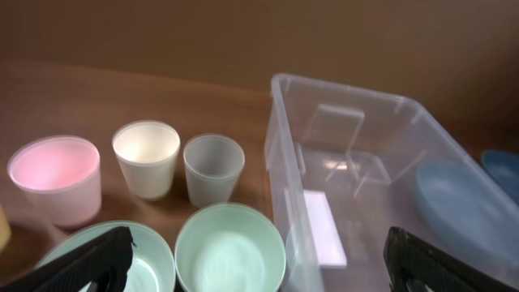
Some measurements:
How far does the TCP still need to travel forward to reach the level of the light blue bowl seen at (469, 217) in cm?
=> 20.8 centimeters
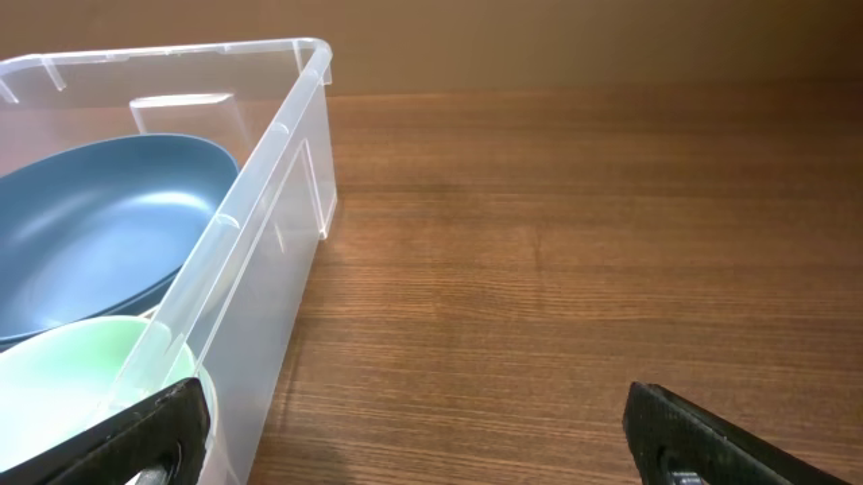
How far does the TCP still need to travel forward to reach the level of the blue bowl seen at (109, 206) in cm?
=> 26.7 centimeters
